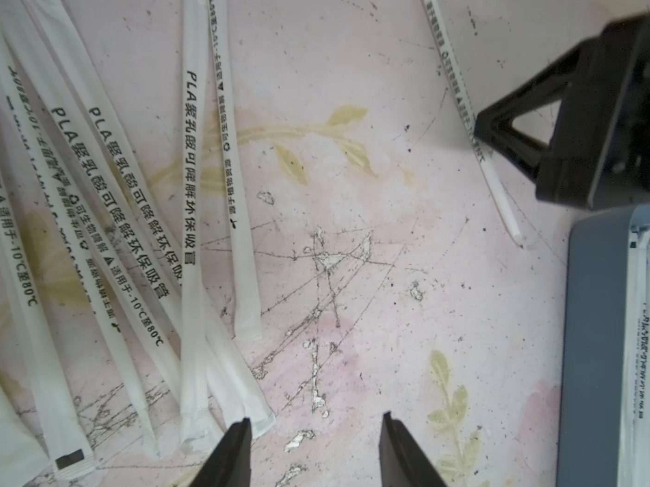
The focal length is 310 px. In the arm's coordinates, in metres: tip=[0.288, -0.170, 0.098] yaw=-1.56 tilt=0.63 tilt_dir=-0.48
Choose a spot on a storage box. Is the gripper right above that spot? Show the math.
Storage box: at (596, 330)
Where the gripper would land: (268, 373)
Offset right in the picture ≈ 0.235 m
Offset up in the picture ≈ 0.015 m
Picture right, in the arm's axes = (cos(yaw), sin(yaw)) = (cos(-1.56), sin(-1.56)) = (0.011, -1.000)
Picture up, in the arm's axes = (-sin(yaw), cos(yaw)) = (1.000, 0.011)
Move = offset right × picture right + offset up × picture up = 0.235 × (0.011, -1.000) + 0.015 × (1.000, 0.011) = (0.018, -0.235) m
Goal = tip + move = (0.288, -0.170) + (0.018, -0.235) = (0.306, -0.405) m
Length of the move = √(0.018² + (-0.235)²) = 0.236 m
Lined up (within 0.02 m)? 0.236 ≥ 0.02, so no
